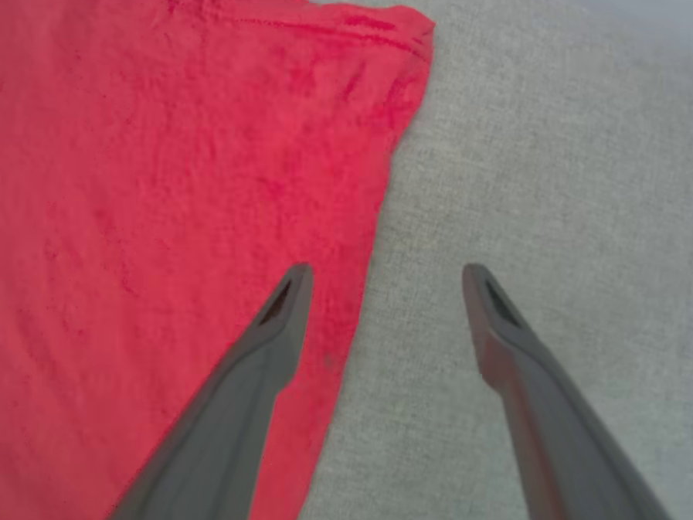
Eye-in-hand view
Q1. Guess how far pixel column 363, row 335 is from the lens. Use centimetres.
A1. 16.4

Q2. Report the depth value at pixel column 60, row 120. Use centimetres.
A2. 16.5

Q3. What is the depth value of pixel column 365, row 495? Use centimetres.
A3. 16.4

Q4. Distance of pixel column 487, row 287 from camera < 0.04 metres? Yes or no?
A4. No.

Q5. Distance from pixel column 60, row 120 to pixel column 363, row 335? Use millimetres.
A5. 157

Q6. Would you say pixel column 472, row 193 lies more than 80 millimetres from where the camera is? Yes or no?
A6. Yes.

